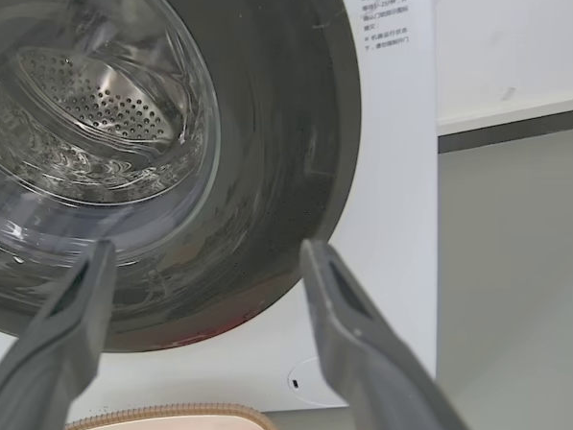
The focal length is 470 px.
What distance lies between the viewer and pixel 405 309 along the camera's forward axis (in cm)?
51.7

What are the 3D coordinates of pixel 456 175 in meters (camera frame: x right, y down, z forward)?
(0.336, -0.081, 1.043)

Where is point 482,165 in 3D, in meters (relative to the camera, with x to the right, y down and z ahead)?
(0.389, -0.101, 1.053)

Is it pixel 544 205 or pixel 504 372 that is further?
pixel 544 205

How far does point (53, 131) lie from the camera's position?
43.0 centimetres

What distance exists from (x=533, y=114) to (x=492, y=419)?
67.0 centimetres

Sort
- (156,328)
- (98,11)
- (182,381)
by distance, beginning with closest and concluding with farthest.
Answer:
1. (98,11)
2. (156,328)
3. (182,381)

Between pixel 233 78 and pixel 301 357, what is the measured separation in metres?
0.35

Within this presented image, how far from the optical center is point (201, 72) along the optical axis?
0.35m

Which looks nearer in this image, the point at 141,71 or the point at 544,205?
the point at 141,71

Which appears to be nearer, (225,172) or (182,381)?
(225,172)

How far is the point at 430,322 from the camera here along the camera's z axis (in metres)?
0.53

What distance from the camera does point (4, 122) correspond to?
1.375ft

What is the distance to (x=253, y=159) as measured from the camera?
1.219 feet

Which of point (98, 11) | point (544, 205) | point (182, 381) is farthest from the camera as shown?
point (544, 205)

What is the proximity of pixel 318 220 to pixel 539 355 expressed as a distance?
458 millimetres

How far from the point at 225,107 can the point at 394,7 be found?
0.13 m

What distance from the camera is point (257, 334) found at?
538 mm

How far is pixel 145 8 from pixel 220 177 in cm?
14.1

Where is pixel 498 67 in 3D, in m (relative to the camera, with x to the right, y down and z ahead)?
(0.394, -0.280, 0.988)

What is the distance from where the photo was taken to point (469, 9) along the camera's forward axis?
0.92 metres

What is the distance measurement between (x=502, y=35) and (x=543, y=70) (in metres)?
0.12

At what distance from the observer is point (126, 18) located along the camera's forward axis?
36.1 centimetres
